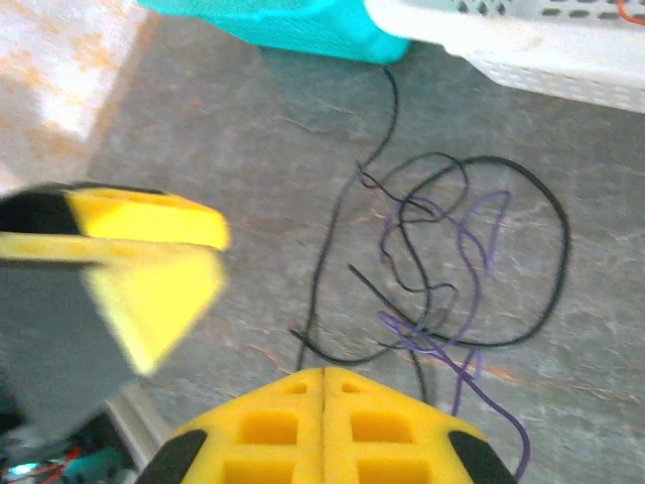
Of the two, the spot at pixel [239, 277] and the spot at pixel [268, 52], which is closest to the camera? spot at pixel [239, 277]
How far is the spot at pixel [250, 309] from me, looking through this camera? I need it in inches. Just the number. 12.5
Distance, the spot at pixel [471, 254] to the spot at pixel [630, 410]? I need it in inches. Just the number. 4.1
